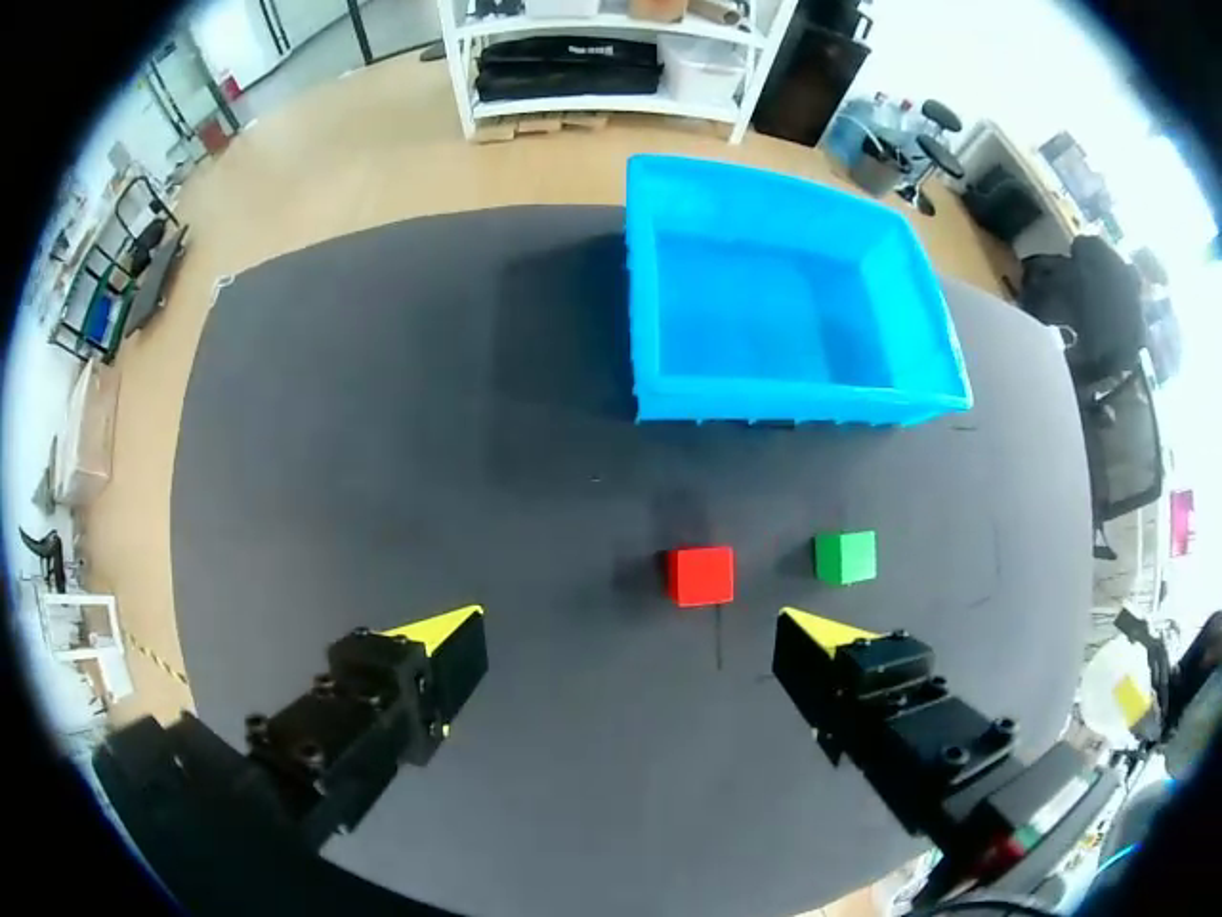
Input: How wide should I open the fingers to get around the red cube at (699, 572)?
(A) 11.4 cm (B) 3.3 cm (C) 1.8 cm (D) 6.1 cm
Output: (B) 3.3 cm
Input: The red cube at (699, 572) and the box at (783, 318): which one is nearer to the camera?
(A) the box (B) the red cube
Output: (B) the red cube
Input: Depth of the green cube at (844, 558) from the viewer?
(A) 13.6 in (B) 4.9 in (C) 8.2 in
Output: (C) 8.2 in
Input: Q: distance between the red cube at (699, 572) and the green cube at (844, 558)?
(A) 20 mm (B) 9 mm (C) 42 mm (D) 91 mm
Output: (D) 91 mm
